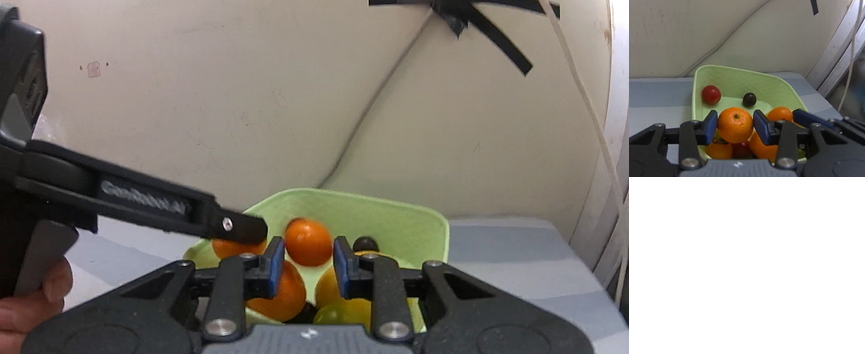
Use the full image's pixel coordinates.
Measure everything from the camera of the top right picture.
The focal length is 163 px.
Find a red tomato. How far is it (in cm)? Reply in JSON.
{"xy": [711, 94], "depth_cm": 23.8}
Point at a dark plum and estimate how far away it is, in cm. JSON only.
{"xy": [749, 99], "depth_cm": 26.7}
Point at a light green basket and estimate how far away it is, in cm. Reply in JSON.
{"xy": [734, 71], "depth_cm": 26.8}
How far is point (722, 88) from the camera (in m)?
0.273
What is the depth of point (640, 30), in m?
0.200
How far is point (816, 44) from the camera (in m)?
0.427
